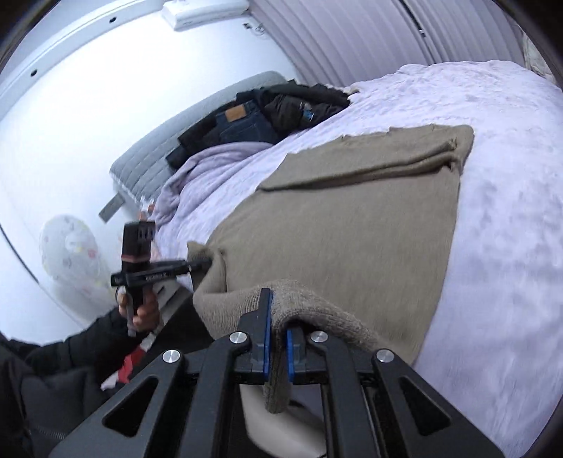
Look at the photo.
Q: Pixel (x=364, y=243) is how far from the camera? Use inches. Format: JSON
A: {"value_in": 7.6}
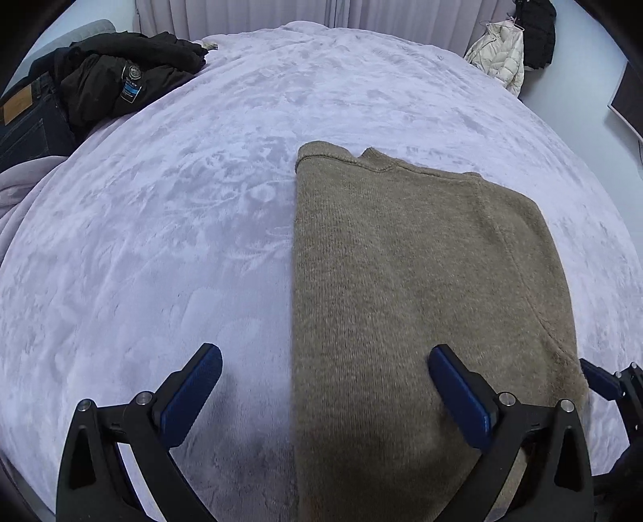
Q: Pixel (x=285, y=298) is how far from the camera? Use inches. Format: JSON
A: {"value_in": 6.3}
